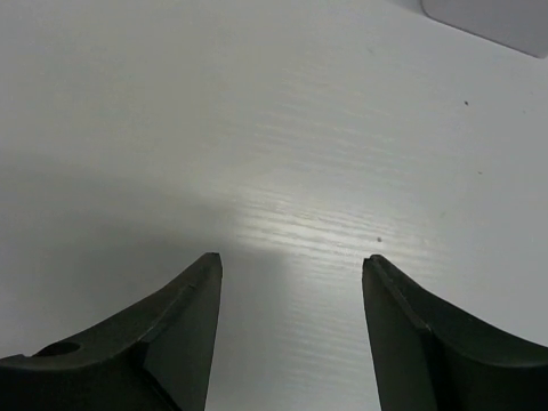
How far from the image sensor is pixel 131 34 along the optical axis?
23.7cm

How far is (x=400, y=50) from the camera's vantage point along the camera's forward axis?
0.838 ft

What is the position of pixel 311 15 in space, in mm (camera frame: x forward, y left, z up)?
(250, -21, 107)

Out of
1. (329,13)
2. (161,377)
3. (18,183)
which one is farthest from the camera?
(329,13)

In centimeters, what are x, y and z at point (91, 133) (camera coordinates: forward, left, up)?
(23.1, 9.2, 3.7)

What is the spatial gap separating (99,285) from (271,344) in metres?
0.09

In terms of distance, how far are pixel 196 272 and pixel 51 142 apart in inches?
5.77

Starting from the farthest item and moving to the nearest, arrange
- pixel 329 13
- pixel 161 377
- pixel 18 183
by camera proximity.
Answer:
pixel 329 13, pixel 18 183, pixel 161 377

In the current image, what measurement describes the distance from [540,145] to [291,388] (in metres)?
0.20

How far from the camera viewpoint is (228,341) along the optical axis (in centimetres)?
23.3

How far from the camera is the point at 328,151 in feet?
0.81

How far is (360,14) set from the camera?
0.832 ft

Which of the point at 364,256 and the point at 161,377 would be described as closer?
the point at 161,377

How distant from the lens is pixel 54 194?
0.746 ft

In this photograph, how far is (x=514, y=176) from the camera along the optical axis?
10.21 inches

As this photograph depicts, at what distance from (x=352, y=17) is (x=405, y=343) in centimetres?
21.2

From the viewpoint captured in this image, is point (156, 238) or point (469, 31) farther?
point (469, 31)

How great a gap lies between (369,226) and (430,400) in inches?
6.90

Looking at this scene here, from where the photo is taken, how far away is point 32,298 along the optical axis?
0.732 feet

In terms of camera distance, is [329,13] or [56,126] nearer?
[56,126]

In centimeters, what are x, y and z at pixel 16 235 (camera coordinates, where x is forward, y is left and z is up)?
(22.4, 12.5, -1.5)

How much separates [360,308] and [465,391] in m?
0.19

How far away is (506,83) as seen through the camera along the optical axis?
263mm
